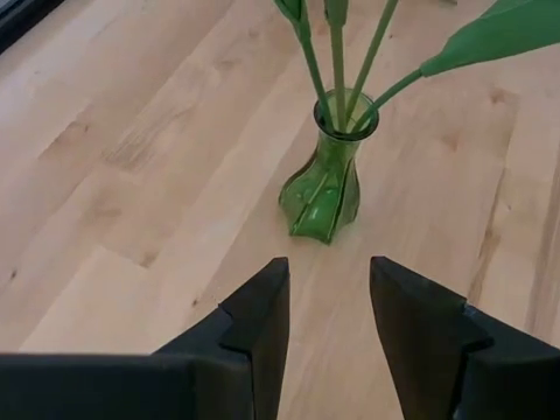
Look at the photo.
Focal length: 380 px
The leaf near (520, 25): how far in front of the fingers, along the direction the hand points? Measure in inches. 2.4 inches
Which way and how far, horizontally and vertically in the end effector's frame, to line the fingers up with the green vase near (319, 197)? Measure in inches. 0.3 inches right and 1.1 inches down
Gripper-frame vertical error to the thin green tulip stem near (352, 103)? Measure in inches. 1.6 inches up
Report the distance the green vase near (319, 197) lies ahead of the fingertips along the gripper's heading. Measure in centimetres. 16.3 centimetres
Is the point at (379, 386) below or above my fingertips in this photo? below
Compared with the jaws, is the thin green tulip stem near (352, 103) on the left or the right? right
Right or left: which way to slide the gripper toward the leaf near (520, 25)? right
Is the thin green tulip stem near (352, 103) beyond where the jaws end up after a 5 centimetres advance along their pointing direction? yes
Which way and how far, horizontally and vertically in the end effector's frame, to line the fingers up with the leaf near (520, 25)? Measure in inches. 3.0 inches right and 2.9 inches up
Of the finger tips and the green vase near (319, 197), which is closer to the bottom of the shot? the finger tips
